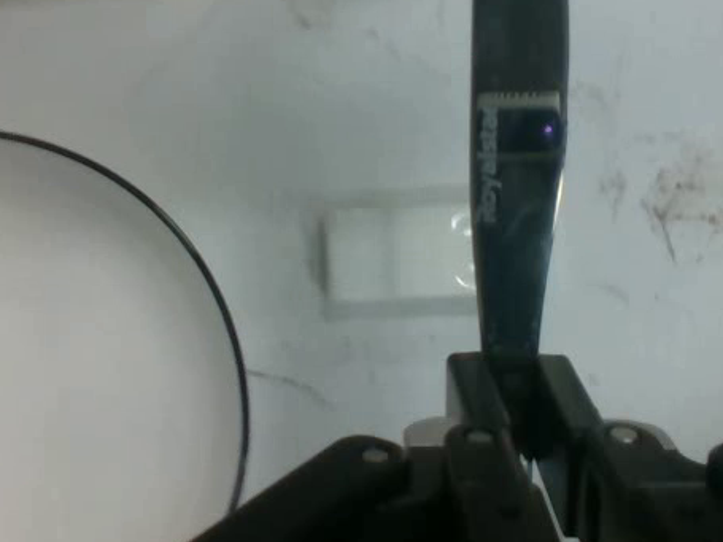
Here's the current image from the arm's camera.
1. what depth is the spot at pixel (655, 185) at
Give it in metres. Answer in JSON.
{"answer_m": 0.313}
2. closer one? the spot at pixel (391, 134) / the silver table knife @ (517, 170)
Answer in JSON.
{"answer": "silver table knife @ (517, 170)"}
3. In the actual world, the spot at pixel (391, 134) is how far from the silver table knife @ (517, 170)? Give it in metres. Answer in JSON.
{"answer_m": 0.144}
4. Give me the range from the camera to the spot at pixel (698, 325). Give it in metres. Answer in JSON.
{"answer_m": 0.315}
